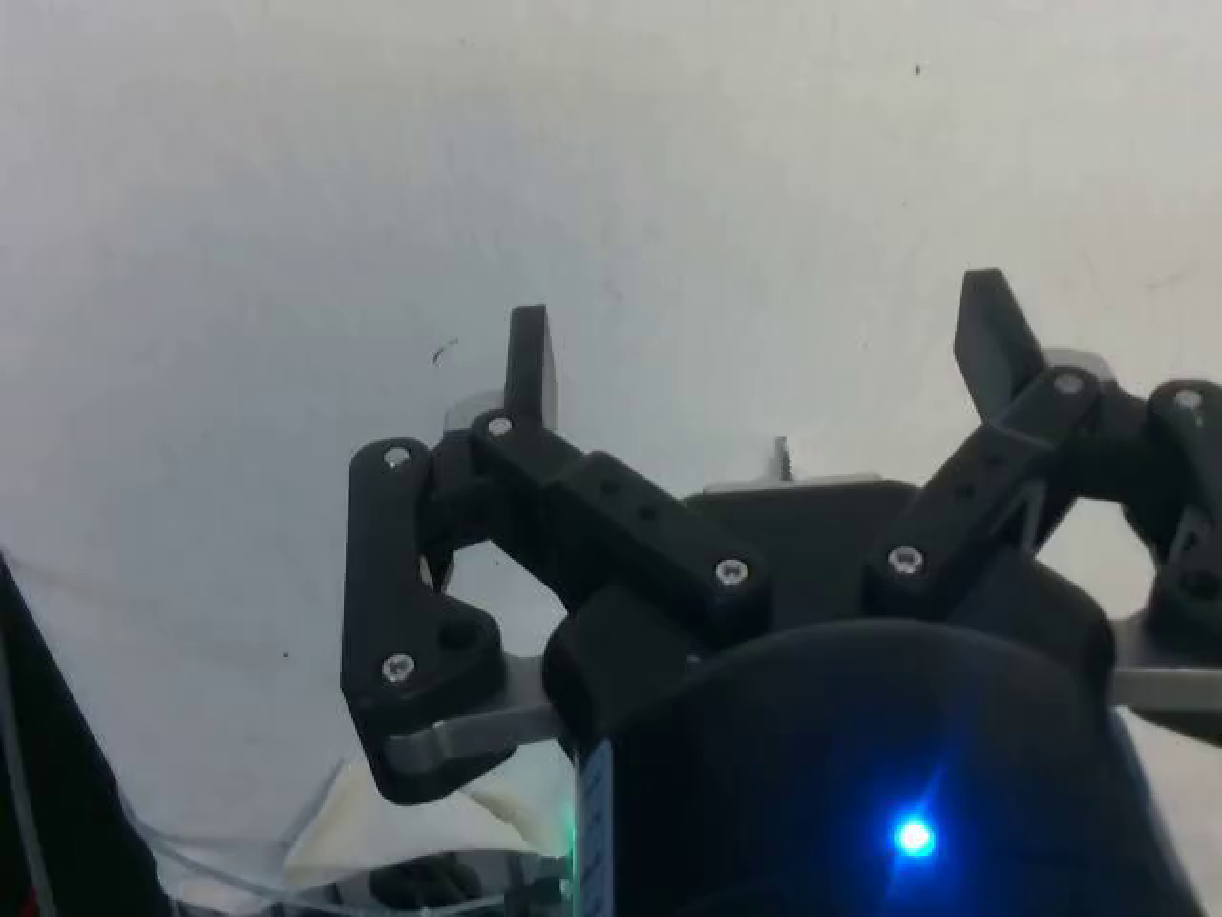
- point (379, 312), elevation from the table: 0.000 m
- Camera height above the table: 0.421 m
